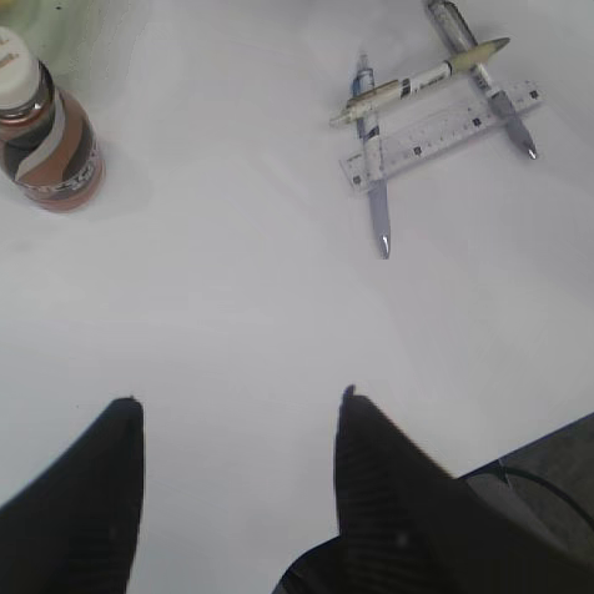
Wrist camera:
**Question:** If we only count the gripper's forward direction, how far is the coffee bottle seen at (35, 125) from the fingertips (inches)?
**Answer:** It's 7.9 inches.

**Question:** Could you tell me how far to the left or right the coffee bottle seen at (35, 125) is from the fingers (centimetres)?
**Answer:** Probably 9.7 centimetres left.

